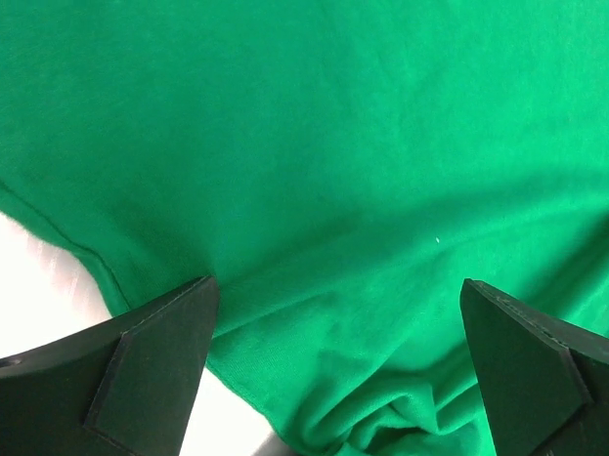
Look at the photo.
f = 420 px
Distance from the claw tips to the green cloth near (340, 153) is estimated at 5 cm.
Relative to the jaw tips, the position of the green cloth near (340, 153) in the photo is higher.
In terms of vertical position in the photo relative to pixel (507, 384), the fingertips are further up.
